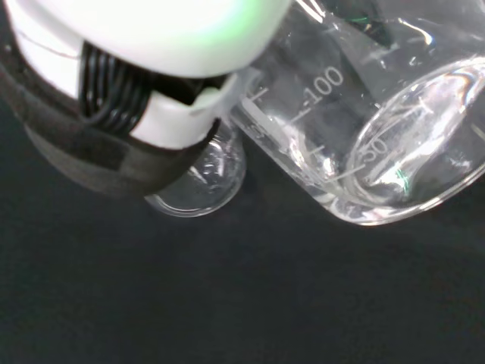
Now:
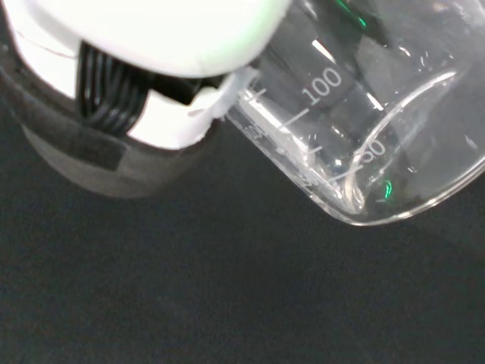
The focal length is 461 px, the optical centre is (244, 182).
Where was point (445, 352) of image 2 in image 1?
out of view
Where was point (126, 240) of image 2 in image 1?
[188, 314]
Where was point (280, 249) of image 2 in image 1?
[341, 305]
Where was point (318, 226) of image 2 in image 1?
[378, 276]
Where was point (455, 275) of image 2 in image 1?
out of view
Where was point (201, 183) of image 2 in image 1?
[253, 250]
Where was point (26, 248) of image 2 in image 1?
[101, 334]
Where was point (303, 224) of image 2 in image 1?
[361, 276]
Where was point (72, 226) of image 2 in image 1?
[140, 308]
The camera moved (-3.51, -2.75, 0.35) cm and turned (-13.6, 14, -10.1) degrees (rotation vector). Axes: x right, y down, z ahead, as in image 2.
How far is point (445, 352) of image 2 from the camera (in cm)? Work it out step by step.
In image 1: out of view, so can't triangulate
Depth ≈ 23.7 cm
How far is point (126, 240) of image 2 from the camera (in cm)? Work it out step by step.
In image 1: (188, 314)
Lens distortion: small
Corrected for the turn = (188, 314) rotated by (13.6, -14, 10.1) degrees = (58, 184)
Disparity in x = 58 − 126 = -68 px
Pixels from centre = 58 − 244 = -186 px
Depth = (focal length × move right − pixels from centre × move ahead) ÷ disparity = (461 × (-3.51) − (-186) × 0.35) ÷ (-68) = (-1618.11 − (-65.1)) ÷ (-68) = -1553.01 ÷ (-68) = 22.8 cm
